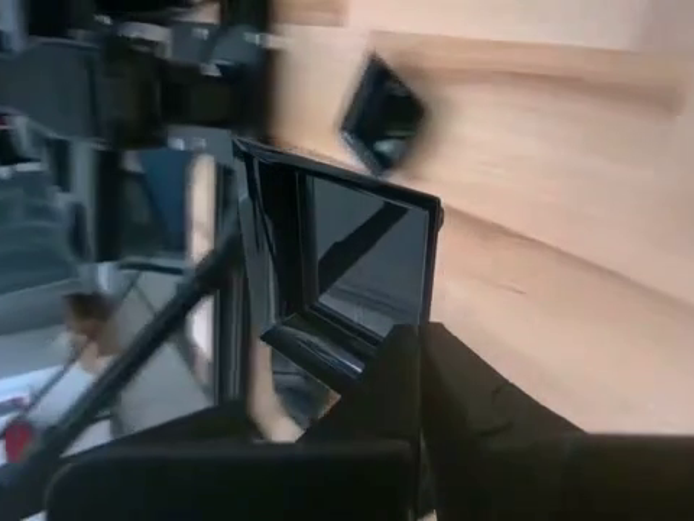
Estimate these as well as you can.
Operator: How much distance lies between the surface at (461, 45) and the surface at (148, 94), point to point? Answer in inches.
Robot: 9.9 inches
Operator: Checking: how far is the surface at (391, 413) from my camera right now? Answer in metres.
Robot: 0.064 metres
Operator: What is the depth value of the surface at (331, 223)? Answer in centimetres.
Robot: 13.7 centimetres
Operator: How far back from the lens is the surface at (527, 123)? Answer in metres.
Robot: 0.233 metres
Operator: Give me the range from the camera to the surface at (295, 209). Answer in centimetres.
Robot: 14.4 centimetres
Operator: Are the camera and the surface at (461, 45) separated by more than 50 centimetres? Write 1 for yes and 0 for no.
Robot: 0
